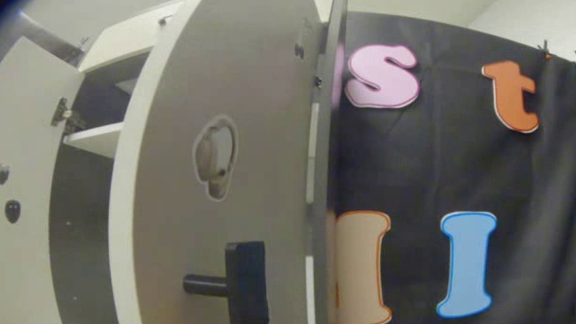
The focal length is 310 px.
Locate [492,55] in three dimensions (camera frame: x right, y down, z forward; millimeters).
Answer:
(613, -450, 795)

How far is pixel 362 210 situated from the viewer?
70.4 cm

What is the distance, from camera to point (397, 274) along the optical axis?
2.154ft

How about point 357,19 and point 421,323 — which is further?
point 357,19

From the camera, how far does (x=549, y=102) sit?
28.05 inches

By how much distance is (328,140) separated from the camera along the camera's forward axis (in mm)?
366

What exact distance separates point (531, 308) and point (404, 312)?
0.401m

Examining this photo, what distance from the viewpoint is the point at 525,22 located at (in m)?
1.343

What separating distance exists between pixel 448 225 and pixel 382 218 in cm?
17.5

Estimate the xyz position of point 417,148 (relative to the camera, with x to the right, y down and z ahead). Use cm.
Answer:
(32.1, -4.8, 72.3)

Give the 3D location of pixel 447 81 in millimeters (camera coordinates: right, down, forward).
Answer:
(427, -288, 766)

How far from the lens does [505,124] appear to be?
2.328ft

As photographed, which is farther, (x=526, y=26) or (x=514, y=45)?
(x=526, y=26)

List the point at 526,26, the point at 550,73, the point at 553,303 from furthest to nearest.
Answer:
the point at 526,26 > the point at 550,73 > the point at 553,303

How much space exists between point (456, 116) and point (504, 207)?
316mm

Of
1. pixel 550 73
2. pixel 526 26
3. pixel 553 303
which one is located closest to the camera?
pixel 553 303

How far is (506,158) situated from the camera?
684mm

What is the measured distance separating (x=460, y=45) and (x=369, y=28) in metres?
0.297

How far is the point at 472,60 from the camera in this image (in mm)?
790

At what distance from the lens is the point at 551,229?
591 mm

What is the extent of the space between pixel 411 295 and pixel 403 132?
0.478m

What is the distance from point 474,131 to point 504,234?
13.31 inches

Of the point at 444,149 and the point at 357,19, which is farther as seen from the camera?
the point at 357,19
